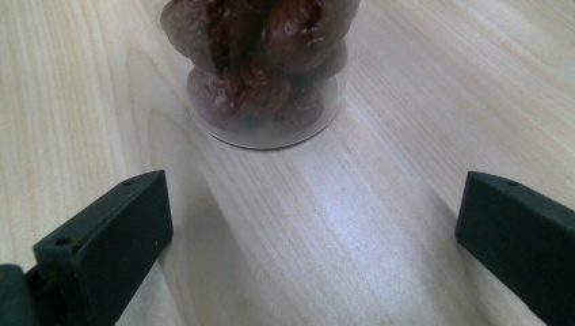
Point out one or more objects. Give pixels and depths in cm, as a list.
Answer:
- jar (263, 69): 8.2 cm

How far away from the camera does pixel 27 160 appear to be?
108 mm

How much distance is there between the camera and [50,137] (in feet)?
0.37

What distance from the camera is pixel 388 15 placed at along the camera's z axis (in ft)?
0.48

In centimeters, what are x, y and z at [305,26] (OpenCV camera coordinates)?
(0.5, -3.3, 7.2)

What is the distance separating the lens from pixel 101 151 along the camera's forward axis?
0.360ft

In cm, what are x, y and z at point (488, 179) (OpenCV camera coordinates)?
(5.1, 0.4, 7.3)

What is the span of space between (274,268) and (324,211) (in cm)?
2.5

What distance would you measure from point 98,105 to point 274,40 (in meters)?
0.09

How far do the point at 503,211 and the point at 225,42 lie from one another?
7.9 centimetres

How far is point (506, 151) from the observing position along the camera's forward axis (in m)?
0.11

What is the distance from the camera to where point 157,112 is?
0.12 meters

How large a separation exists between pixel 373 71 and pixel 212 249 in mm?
98

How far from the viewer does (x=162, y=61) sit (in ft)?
0.43

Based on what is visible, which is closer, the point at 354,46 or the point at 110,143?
the point at 110,143

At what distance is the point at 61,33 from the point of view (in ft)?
0.46

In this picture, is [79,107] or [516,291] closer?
[516,291]

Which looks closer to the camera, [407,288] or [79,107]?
[407,288]
